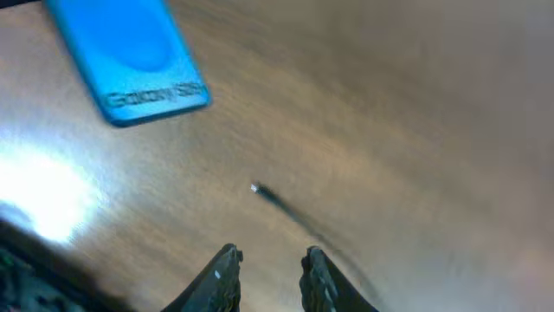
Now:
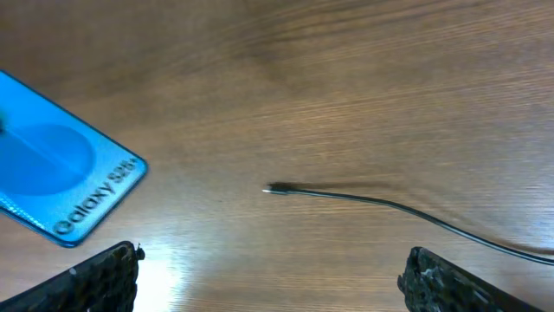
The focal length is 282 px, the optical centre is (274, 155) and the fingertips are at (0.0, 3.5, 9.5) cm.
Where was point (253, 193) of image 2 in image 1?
[239, 181]
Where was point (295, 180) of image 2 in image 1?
[281, 194]
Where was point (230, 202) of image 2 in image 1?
[213, 176]
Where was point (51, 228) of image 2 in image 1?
[102, 93]
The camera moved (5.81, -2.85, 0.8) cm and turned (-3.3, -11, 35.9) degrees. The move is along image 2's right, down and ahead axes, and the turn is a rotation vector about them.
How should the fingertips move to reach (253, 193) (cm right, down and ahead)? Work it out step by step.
Same point in image 1: (239, 181)
Lens distortion: small
Corrected for the turn = (239, 181) rotated by (3.3, 11, -35.9) degrees = (307, 165)
Shift in x = 307 - 253 = 54 px
Pixels from centre = 307 - 274 = 33 px
Depth = (focal length * move right - pixels from centre * move ahead) / shift = (282 * 5.81 - 33 * 0.8) / 54 = (1638.42 - 26.4) / 54 = 1612.02 / 54 = 29.9 cm
Right of the camera = (x - centre x) * depth / focal length = (253 - 274) * 29.9 / 282 = -2.2 cm
Down from the camera = (y - centre y) * depth / focal length = (193 - 155) * 29.9 / 282 = 4.0 cm
From the fingertips = (right, down, depth) - fingertips = (-2.2, 4.0, 29.9) - (0.0, 3.5, 9.5) = (-2.2, 0.5, 20.4) cm
Between the fingers? no
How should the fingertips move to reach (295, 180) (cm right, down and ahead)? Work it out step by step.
Same point in image 1: (281, 194)
Lens distortion: small
Corrected for the turn = (281, 194) rotated by (3.3, 11, -35.9) degrees = (350, 151)
Shift in x = 350 - 295 = 55 px
Pixels from centre = 350 - 274 = 76 px
Depth = (focal length * move right - pixels from centre * move ahead) / shift = (282 * 5.81 - 76 * 0.8) / 55 = (1638.42 - 60.8) / 55 = 1577.62 / 55 = 28.7 cm
Right of the camera = (x - centre x) * depth / focal length = (295 - 274) * 28.7 / 282 = 2.1 cm
Down from the camera = (y - centre y) * depth / focal length = (180 - 155) * 28.7 / 282 = 2.5 cm
From the fingertips = (right, down, depth) - fingertips = (2.1, 2.5, 28.7) - (0.0, 3.5, 9.5) = (2.1, -1.0, 19.2) cm
Between the fingers? no
